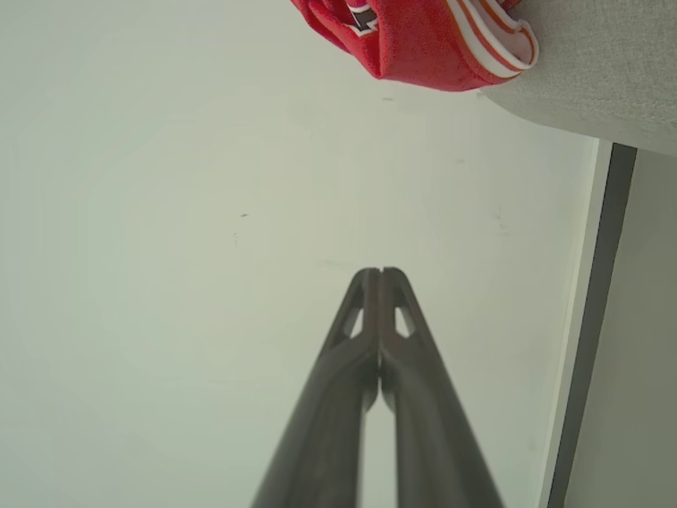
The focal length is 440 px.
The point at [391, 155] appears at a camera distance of 24.1 inches.
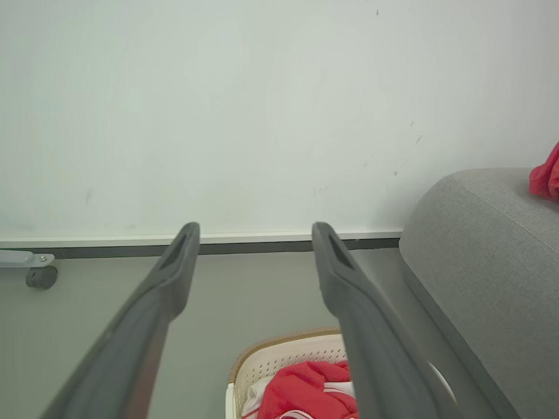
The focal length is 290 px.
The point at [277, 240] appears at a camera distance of 30.9 inches.
